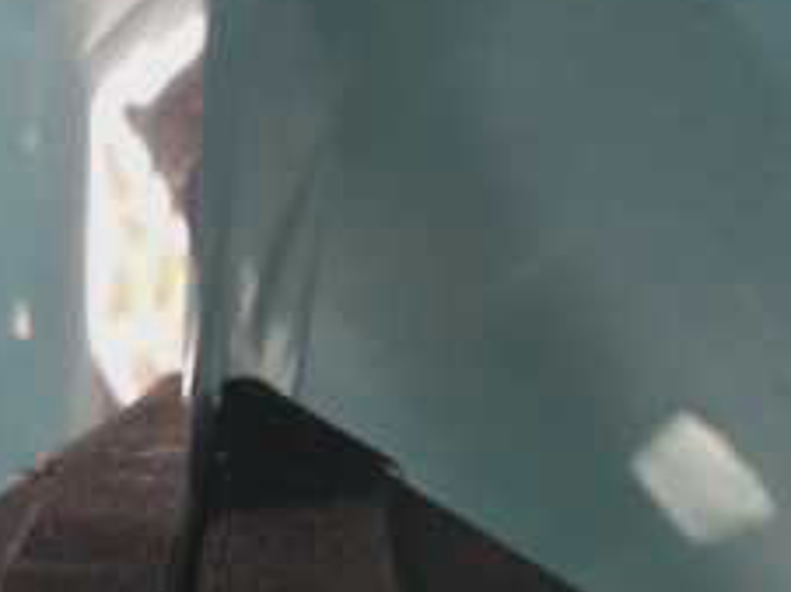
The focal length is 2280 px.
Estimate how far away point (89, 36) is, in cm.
29.2
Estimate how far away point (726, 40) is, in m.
0.28
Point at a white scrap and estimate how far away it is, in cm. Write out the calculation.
Pixel: (705, 478)
Endpoints: (654, 430), (746, 535)
Apparent span = √((746 - 654)² + (535 - 430)²) = 140 px
Real span ≈ 1.8 cm
Distance from the camera = focal length × real span / apparent span = 2280 × 1.8 / 140 = 29.3 cm
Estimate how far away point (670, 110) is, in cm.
27.9
